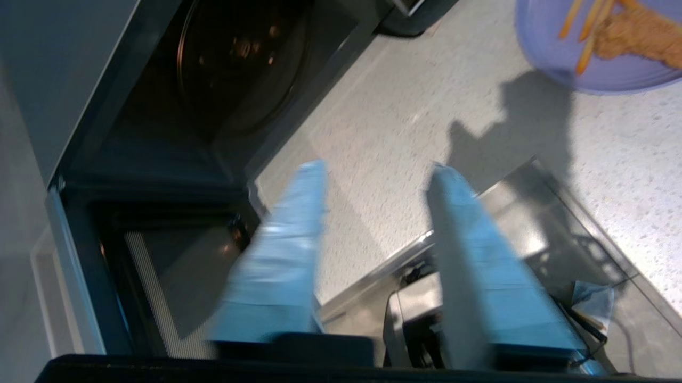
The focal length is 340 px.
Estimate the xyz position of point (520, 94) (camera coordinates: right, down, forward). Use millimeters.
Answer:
(201, -111, 383)

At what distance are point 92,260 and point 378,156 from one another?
352 millimetres

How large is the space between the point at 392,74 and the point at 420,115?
0.236 feet

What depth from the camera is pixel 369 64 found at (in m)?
0.48

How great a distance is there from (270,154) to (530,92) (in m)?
0.39

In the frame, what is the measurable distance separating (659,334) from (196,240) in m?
0.54

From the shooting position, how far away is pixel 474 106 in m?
0.41

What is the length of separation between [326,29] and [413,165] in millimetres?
219

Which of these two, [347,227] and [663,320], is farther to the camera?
[347,227]

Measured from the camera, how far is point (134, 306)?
367mm

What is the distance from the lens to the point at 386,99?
0.47 m

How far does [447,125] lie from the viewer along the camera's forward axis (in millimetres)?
424

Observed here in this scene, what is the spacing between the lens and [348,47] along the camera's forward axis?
1.538ft

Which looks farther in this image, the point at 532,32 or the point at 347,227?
the point at 347,227

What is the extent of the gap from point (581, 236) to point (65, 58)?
564 mm

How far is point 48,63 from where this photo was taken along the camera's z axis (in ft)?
1.22

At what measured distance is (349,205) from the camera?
1.608 ft

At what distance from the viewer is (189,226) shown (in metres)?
0.49

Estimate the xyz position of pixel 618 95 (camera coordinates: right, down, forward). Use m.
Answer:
(0.277, -0.097, 0.338)

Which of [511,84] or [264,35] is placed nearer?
[511,84]

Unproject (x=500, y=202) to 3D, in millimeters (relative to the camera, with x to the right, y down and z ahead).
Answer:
(182, 12, 392)
